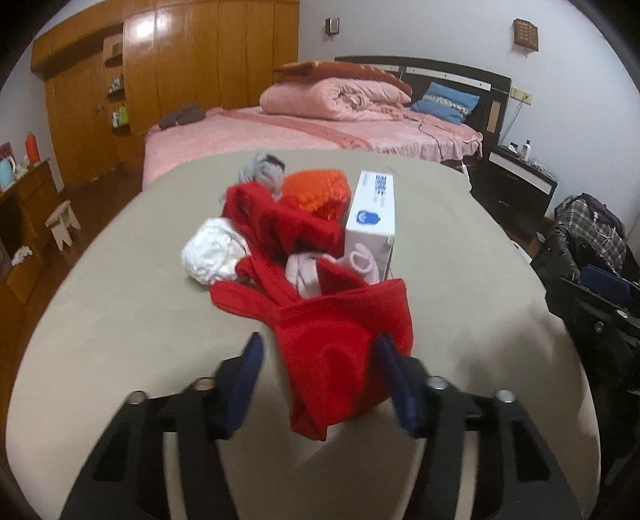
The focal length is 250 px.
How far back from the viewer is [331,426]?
0.112m

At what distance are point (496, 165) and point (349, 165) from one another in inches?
54.39

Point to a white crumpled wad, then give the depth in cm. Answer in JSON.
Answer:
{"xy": [212, 252], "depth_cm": 15.3}

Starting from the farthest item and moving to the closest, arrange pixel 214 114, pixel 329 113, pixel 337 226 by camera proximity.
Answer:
pixel 214 114
pixel 329 113
pixel 337 226

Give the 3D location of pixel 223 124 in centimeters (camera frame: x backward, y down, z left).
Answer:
(-105.4, -78.7, 50.8)

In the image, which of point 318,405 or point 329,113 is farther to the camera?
point 329,113

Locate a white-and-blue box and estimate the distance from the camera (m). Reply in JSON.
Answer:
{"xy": [372, 216], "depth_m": 0.156}

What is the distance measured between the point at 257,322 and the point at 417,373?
111 millimetres

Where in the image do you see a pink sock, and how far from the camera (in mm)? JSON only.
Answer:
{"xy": [305, 275], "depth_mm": 148}

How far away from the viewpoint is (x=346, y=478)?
0.090 metres

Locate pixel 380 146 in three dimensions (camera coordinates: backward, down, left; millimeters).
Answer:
(-812, -472, -225)

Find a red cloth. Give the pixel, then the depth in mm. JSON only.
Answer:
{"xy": [332, 352], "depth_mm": 106}

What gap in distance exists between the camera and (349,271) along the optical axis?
0.115 meters

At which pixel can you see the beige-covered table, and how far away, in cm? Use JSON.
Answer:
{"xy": [120, 320], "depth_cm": 14.8}

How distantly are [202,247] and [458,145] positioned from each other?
149.3cm

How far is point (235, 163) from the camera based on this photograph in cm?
37.6

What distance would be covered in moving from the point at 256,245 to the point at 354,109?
1.168 meters

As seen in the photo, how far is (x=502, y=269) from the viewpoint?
206 mm

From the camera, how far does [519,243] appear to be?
1132mm

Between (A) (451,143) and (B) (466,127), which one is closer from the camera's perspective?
(A) (451,143)

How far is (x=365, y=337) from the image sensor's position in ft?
0.367

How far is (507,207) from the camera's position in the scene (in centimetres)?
117.5

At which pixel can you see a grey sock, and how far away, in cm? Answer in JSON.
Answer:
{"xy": [262, 170], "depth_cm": 18.1}
